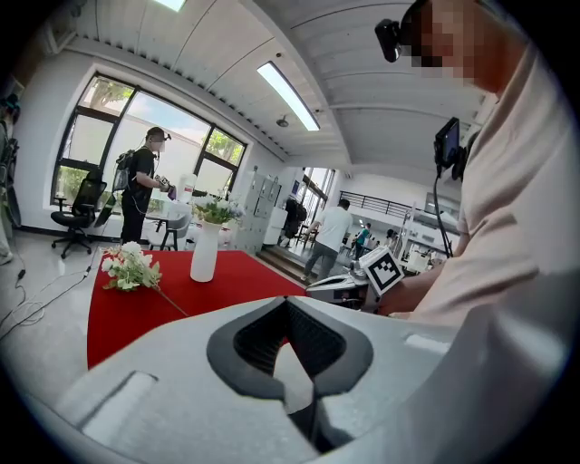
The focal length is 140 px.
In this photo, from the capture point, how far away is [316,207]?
5.118m

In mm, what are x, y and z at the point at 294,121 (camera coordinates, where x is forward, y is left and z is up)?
(2233, -150, 2074)

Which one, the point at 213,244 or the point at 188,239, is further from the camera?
the point at 188,239

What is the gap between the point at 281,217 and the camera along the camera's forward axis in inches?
146.27

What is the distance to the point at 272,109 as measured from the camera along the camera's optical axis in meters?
1.987

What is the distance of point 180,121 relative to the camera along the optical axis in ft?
5.987

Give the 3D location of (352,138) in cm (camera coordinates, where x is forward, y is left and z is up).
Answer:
(215.1, -123.4, 172.3)

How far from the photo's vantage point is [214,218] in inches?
18.38

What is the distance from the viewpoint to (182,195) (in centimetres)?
186.6

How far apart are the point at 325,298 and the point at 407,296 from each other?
0.581 feet

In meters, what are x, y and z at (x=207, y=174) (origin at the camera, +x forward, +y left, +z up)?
(2.653, 1.736, 1.218)

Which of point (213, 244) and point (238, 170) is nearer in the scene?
point (213, 244)

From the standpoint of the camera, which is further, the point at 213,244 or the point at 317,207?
the point at 317,207

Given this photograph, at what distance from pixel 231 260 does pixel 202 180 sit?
2684 millimetres

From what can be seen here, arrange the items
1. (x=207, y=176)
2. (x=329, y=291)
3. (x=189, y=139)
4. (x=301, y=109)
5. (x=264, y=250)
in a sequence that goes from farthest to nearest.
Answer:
(x=264, y=250) → (x=207, y=176) → (x=189, y=139) → (x=301, y=109) → (x=329, y=291)

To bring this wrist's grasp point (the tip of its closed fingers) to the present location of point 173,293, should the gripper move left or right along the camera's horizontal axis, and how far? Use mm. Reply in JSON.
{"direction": "left", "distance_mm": 375}

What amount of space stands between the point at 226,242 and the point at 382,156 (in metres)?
3.806

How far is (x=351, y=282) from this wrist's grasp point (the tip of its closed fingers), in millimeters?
188

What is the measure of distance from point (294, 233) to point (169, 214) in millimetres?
3208

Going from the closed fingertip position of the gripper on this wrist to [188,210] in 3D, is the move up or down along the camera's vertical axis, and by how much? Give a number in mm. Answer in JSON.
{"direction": "up", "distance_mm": 372}

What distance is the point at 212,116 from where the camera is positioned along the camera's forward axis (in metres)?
2.018

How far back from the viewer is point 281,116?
2152 mm

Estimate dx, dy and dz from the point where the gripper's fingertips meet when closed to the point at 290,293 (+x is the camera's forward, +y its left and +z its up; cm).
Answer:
(50.5, -1.2, -24.7)

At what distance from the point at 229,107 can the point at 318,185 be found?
3.749 metres

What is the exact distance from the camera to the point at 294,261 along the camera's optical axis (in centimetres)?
320.2

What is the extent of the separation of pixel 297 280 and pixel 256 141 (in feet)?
10.888

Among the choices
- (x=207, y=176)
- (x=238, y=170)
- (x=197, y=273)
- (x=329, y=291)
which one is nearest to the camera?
(x=329, y=291)
